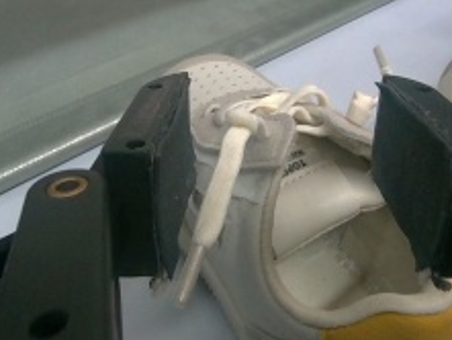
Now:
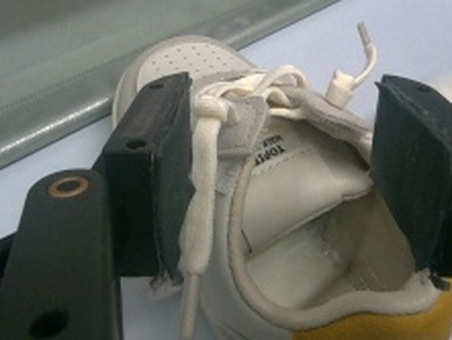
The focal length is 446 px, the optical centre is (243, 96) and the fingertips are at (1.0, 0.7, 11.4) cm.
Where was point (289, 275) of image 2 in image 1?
[310, 282]
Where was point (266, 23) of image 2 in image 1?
[281, 42]
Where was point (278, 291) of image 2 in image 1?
[303, 295]
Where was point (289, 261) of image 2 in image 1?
[308, 269]
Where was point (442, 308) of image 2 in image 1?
out of view
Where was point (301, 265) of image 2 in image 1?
[320, 273]
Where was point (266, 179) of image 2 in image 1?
[290, 190]
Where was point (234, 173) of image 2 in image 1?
[264, 184]
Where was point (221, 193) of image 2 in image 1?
[252, 202]
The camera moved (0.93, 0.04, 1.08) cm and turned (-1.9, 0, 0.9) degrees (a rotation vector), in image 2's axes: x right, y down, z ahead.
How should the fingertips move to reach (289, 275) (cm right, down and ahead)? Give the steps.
Same point in image 1: (310, 282)
Lens distortion: small
With the camera's turn undone = (310, 282) rotated by (1.9, 0, -0.9) degrees = (312, 264)
Disparity in x = 312 - 289 = 23 px
Pixels from centre = 312 - 243 = 69 px
Depth = (focal length × move right - pixels from centre × move ahead) / disparity = (446 × 0.93 - 69 × 1.08) / 23 = (414.78 - 74.52) / 23 = 340.26 / 23 = 14.8 cm
Right of the camera = (x - centre x) × depth / focal length = (289 - 243) × 14.8 / 446 = 1.5 cm
Down from the camera = (y - centre y) × depth / focal length = (275 - 96) × 14.8 / 446 = 5.9 cm
From the fingertips = (right, down, depth) - fingertips = (1.5, 5.9, 14.8) - (1.0, 0.7, 11.4) = (0.5, 5.2, 3.4) cm
Between the fingers? no
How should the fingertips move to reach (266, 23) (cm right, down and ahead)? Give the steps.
Same point in image 1: (281, 42)
Lens distortion: small
With the camera's turn undone = (281, 42) rotated by (1.9, 0, -0.9) degrees = (280, 26)
Disparity in x = 280 - 266 = 14 px
Pixels from centre = 280 - 243 = 37 px
Depth = (focal length × move right - pixels from centre × move ahead) / disparity = (446 × 0.93 - 37 × 1.08) / 14 = (414.78 - 39.96) / 14 = 374.82 / 14 = 26.8 cm
Right of the camera = (x - centre x) × depth / focal length = (266 - 243) × 26.8 / 446 = 1.4 cm
Down from the camera = (y - centre y) × depth / focal length = (23 - 96) × 26.8 / 446 = -4.4 cm
From the fingertips = (right, down, depth) - fingertips = (1.4, -4.4, 26.8) - (1.0, 0.7, 11.4) = (0.4, -5.1, 15.4) cm
Between the fingers? no
